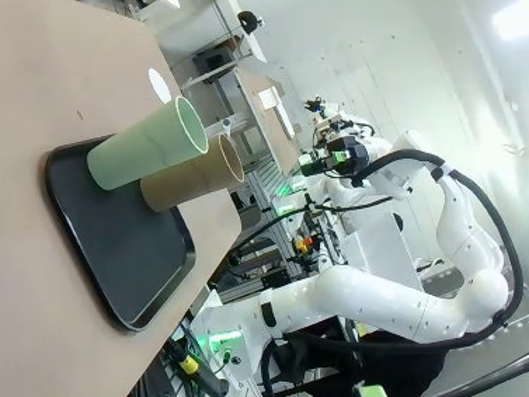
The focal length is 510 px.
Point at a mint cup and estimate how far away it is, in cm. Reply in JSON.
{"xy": [170, 138], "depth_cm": 64.6}
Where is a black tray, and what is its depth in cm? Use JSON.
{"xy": [134, 247], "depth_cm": 73.7}
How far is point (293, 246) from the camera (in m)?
2.65
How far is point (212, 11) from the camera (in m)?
3.81
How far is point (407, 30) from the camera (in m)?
4.76
